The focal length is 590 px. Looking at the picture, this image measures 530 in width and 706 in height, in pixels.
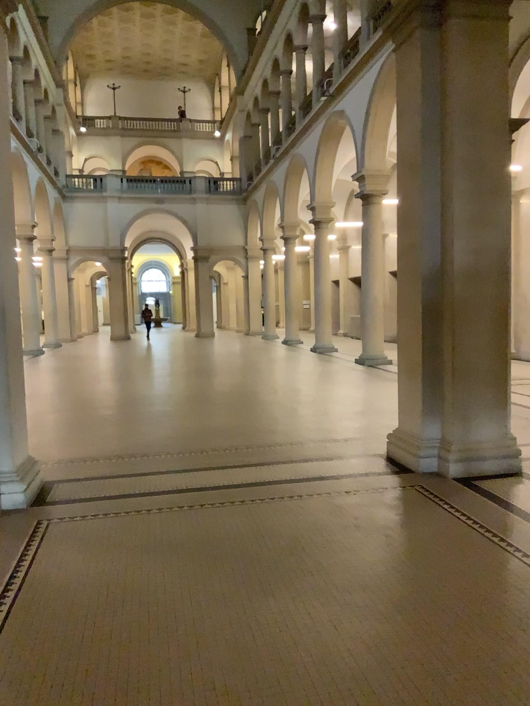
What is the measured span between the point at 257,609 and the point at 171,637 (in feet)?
1.50

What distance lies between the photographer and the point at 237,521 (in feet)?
13.8

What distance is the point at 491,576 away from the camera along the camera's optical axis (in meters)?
3.26

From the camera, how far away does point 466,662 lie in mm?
2490

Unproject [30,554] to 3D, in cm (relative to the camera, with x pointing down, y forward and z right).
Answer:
(130, 365, -145)

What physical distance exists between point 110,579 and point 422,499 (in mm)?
2410

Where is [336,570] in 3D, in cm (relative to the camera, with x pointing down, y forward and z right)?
(130, 337, 42)

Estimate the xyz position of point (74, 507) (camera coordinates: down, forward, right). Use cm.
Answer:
(123, 446, -144)

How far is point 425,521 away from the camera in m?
4.08

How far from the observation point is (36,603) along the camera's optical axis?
3072mm

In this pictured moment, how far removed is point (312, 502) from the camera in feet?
14.9

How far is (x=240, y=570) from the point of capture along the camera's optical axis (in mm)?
3406

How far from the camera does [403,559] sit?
349cm

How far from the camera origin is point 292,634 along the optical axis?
108 inches
